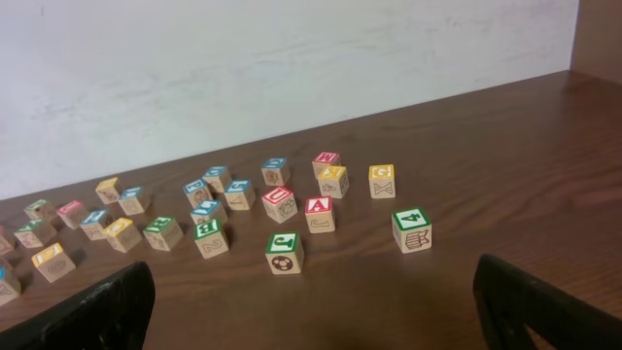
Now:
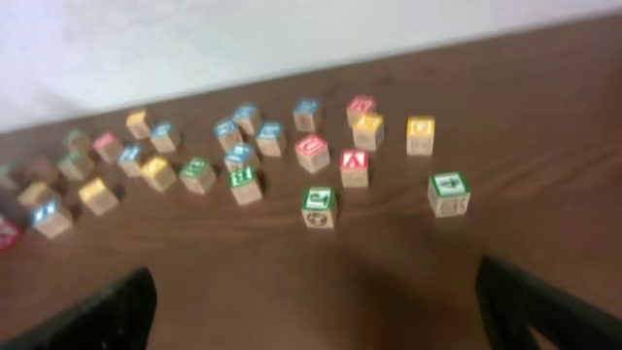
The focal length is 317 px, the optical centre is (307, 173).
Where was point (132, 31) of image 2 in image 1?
[110, 104]
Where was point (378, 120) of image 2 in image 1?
[341, 168]
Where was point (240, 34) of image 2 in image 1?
[213, 104]
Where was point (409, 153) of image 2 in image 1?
[373, 196]
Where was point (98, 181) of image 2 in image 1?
[56, 245]
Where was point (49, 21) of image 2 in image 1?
[30, 98]
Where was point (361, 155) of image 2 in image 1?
[325, 199]
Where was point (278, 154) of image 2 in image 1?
[246, 207]
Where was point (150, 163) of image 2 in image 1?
[114, 223]
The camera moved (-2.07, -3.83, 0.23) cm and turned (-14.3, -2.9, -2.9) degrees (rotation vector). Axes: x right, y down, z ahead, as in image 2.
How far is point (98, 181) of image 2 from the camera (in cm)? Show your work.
In image 1: (56, 245)
Lens distortion: small
Corrected for the turn = (56, 245) rotated by (14.3, 2.9, 2.9) degrees = (84, 152)
Shift in y = 152 - 181 = -29 px
Pixels from centre = 152 - 173 = -21 px
Depth = (focal length * move down - pixels from centre * move ahead) / shift = (317 * (-3.83) - (-21) * 0.23) / (-29) = (-1214.11 - (-4.83)) / (-29) = -1209.28 / (-29) = 41.7 cm
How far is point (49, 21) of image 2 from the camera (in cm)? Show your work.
In image 1: (30, 98)
Lens distortion: small
Corrected for the turn = (30, 98) rotated by (14.3, 2.9, 2.9) degrees = (38, -2)
Shift in y = -2 - 21 = -23 px
Pixels from centre = -2 - 173 = -175 px
Depth = (focal length * move down - pixels from centre * move ahead) / shift = (317 * (-3.83) - (-175) * 0.23) / (-23) = (-1214.11 - (-40.25)) / (-23) = -1173.86 / (-23) = 51.0 cm
